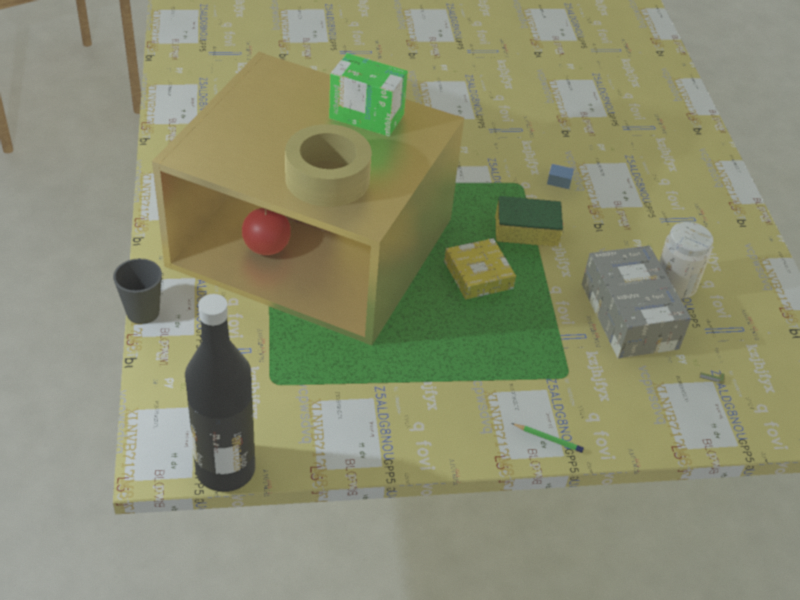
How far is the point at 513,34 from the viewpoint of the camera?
213.6 centimetres

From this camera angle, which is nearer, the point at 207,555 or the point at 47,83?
the point at 207,555

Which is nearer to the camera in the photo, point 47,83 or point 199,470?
point 199,470

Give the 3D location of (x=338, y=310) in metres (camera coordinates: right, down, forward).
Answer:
(-0.088, 0.015, 1.589)

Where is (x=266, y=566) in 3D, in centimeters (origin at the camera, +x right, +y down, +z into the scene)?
(-26.6, 53.2, 221.1)

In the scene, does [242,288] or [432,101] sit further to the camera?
[432,101]

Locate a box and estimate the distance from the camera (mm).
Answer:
(367, 94), 1532 mm

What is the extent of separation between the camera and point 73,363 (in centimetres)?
253.4

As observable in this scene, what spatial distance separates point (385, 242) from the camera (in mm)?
1443

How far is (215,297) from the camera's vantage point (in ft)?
3.921

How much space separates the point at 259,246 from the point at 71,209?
1434mm

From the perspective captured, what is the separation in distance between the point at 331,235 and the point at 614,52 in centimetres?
76.3

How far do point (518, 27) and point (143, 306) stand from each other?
1.012 meters

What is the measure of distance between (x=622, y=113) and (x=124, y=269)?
944 mm

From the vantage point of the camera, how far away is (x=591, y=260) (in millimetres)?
1625

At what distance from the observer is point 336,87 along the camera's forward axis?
60.81 inches

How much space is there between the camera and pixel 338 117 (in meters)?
1.580

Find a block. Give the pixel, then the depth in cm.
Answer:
[560, 176], 181.4 cm

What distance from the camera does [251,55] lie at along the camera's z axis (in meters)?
2.028
